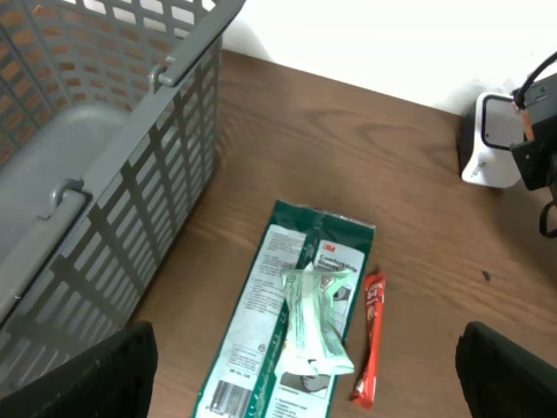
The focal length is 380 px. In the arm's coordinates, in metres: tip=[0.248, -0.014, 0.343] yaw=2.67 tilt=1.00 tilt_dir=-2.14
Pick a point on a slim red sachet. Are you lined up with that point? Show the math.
Slim red sachet: at (364, 389)
Going straight down, the gripper lands at: (250, 411)
Error right in the image ≈ 0.119 m
Error up in the image ≈ 0.022 m
Image right, in the arm's axes = (cos(yaw), sin(yaw)) = (cos(2.67), sin(2.67)) = (-0.891, 0.454)
Image up, in the arm's axes = (-sin(yaw), cos(yaw)) = (-0.454, -0.891)
Move = error right × image right + error up × image up = 0.119 × (-0.891, 0.454) + 0.022 × (-0.454, -0.891) = (-0.116, 0.034) m
Goal = tip + move = (0.248, -0.014) + (-0.116, 0.034) = (0.132, 0.020) m
Length of the move = √((-0.116)² + 0.034²) = 0.121 m
Lined up (within 0.02 m)? 0.121 ≥ 0.02, so no
